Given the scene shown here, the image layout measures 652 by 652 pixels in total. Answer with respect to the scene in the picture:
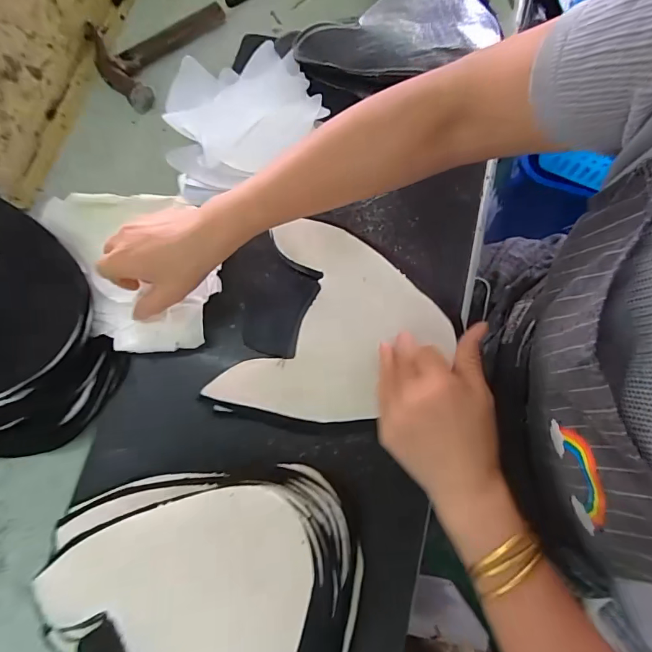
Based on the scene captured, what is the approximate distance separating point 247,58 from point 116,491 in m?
0.463

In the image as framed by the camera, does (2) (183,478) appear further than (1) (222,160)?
No

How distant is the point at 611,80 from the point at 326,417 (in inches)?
11.52

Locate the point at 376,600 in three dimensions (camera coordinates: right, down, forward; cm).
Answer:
(3.9, 21.1, 31.6)

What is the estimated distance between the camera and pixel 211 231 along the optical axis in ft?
1.037

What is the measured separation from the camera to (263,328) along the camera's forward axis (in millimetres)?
389

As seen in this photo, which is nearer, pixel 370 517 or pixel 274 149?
pixel 370 517

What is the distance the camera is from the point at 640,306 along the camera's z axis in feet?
0.716

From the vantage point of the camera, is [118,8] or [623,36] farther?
[118,8]

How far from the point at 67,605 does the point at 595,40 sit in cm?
48.3

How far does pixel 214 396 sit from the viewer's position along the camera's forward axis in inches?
14.39

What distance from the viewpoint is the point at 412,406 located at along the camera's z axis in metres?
0.284

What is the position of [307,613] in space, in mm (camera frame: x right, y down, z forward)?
(-12, 197, 283)

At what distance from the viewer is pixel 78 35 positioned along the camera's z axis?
1.702 feet

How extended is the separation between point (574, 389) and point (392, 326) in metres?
0.169

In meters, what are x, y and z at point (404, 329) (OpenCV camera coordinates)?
(0.071, 0.003, 0.373)

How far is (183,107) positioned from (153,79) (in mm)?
92

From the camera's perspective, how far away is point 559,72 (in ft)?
0.743

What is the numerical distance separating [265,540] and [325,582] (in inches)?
2.02

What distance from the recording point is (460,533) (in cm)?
27.5

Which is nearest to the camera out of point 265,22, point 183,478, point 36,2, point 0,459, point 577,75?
point 577,75

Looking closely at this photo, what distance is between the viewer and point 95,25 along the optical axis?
0.542 meters

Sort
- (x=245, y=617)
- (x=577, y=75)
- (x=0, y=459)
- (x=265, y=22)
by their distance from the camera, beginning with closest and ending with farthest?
(x=577, y=75) < (x=245, y=617) < (x=0, y=459) < (x=265, y=22)
